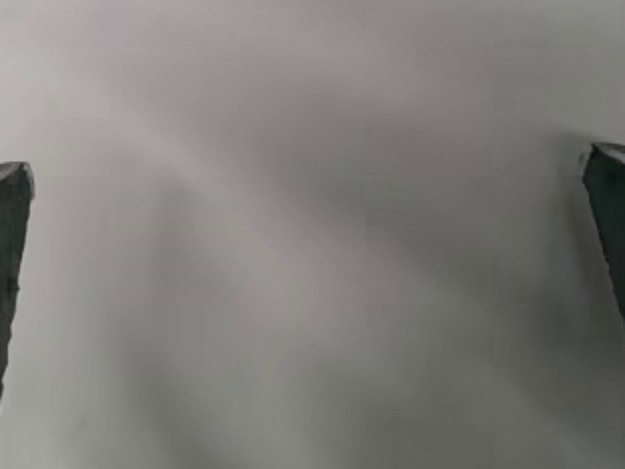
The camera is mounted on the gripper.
[INFO] distance from camera to the spot at pixel (x=586, y=256): 0.098 m
[INFO] the spot at pixel (x=152, y=376) depth value: 0.123 m
[INFO] farther of the spot at pixel (x=124, y=60) and the spot at pixel (x=348, y=276): the spot at pixel (x=124, y=60)
[INFO] the spot at pixel (x=318, y=310) range from camera: 0.113 m
[INFO] spatial distance the spot at pixel (x=586, y=256) to the spot at pixel (x=358, y=72): 0.041 m
[INFO] distant one of the spot at pixel (x=358, y=72), the spot at pixel (x=554, y=426): the spot at pixel (x=358, y=72)
[INFO] the spot at pixel (x=554, y=426) ↔ the spot at pixel (x=318, y=310) distance: 0.034 m
[INFO] the spot at pixel (x=124, y=60) distance from the spot at pixel (x=152, y=376): 0.057 m
